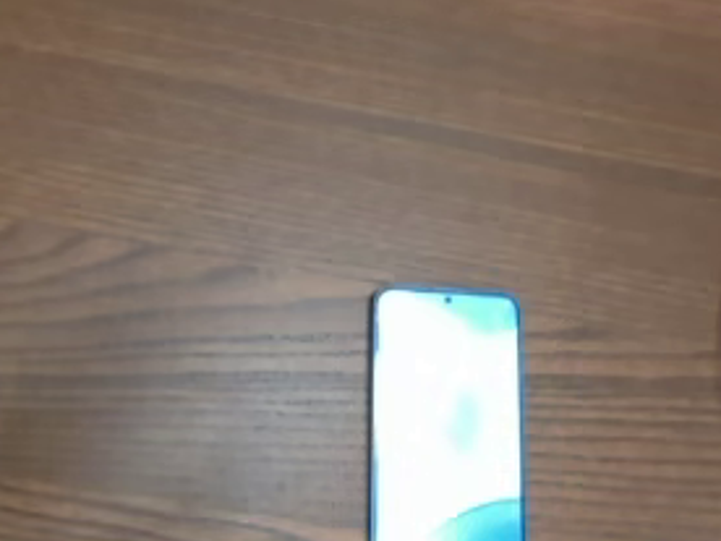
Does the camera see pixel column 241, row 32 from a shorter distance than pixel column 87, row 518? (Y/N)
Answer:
N.
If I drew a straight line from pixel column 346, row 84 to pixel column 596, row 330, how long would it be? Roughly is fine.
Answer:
181 mm.
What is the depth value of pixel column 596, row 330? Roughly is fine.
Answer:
456 mm.
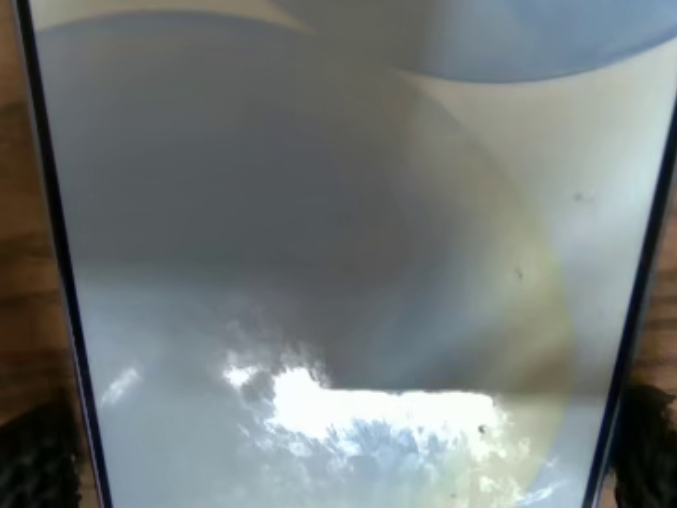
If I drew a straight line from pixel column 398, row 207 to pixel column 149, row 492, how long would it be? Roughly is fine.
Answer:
58 mm.
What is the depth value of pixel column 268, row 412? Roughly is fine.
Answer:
87 mm.
